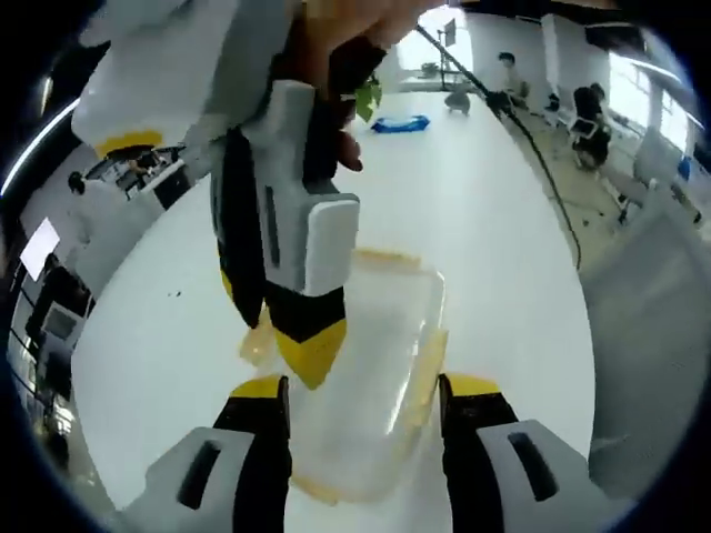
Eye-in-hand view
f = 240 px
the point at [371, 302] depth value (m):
0.246
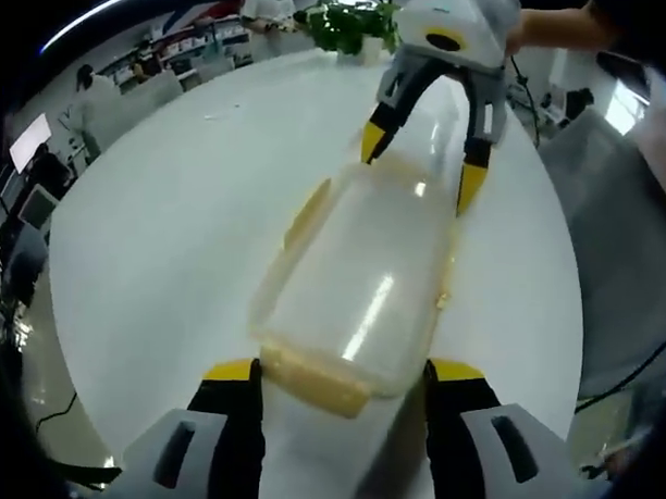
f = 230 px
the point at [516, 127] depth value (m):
0.343
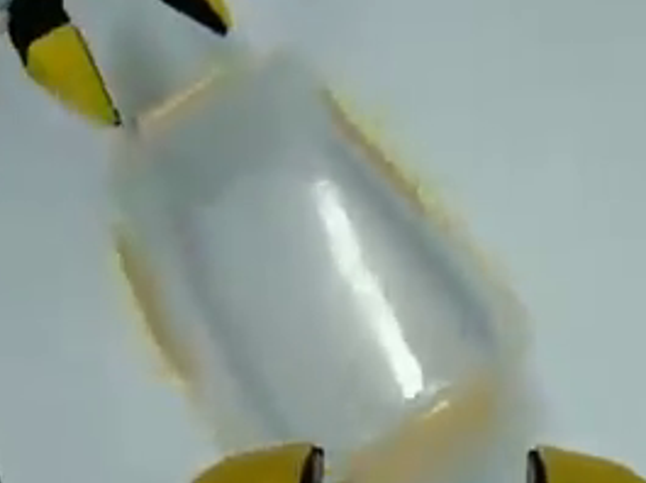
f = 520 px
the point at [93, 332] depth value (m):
0.275
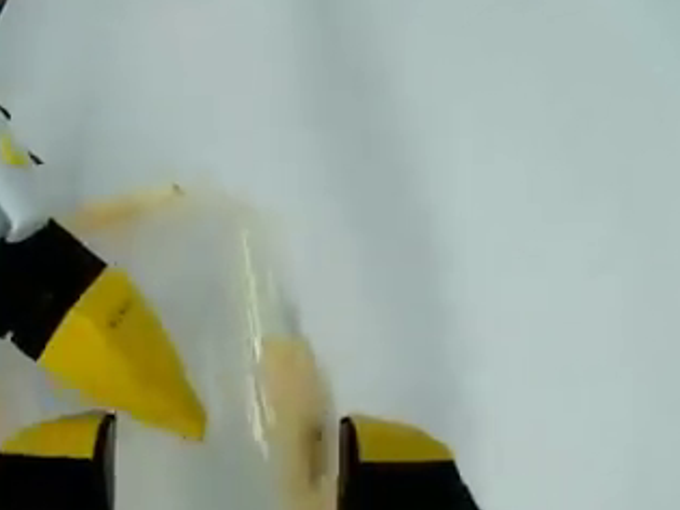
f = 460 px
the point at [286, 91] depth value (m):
0.256
